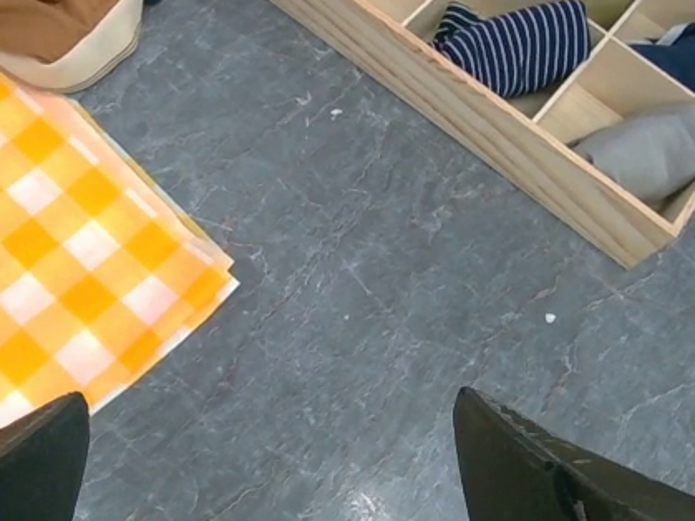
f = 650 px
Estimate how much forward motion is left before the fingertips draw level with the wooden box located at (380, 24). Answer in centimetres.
35.0 centimetres
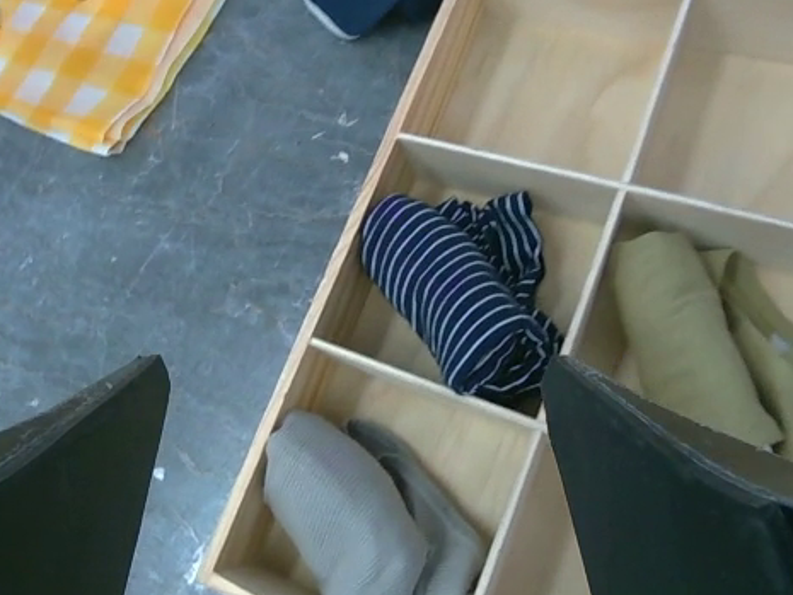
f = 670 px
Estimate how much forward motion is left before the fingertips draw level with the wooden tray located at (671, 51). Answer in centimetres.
19.0 centimetres
